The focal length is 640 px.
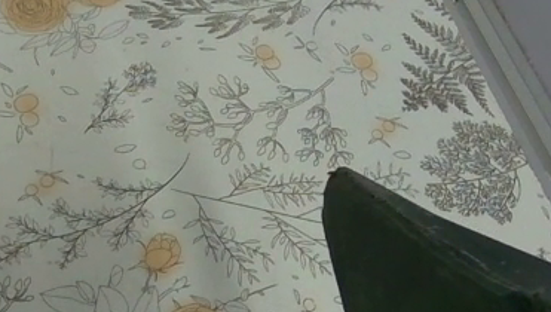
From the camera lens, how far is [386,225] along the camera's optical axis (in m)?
0.117

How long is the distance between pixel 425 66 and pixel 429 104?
2.6 cm

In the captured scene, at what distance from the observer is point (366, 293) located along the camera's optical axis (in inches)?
5.09

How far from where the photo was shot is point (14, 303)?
28.1 centimetres

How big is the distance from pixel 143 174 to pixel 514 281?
0.254m

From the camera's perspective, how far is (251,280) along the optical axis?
317mm

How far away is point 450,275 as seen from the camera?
96mm

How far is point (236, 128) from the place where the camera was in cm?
35.0

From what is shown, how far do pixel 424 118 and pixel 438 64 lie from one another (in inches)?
1.58

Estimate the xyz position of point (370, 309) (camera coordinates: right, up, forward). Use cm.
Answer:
(1.7, -2.8, 12.7)

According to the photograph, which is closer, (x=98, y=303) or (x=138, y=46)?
(x=98, y=303)

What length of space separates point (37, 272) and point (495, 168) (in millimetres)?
249

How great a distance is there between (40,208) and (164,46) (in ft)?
0.386

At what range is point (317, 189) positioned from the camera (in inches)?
13.67

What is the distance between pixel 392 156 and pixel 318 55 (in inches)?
2.81

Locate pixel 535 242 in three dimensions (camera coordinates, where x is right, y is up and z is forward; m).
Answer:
(0.129, -0.043, 0.367)

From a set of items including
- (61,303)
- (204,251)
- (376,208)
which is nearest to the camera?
(376,208)

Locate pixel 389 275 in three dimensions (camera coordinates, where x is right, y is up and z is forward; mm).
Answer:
(18, -20, 118)

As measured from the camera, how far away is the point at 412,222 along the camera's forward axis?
4.44 inches

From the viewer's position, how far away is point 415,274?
0.350ft

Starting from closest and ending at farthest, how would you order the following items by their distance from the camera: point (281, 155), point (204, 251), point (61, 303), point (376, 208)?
1. point (376, 208)
2. point (61, 303)
3. point (204, 251)
4. point (281, 155)

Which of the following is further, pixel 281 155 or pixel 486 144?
pixel 486 144
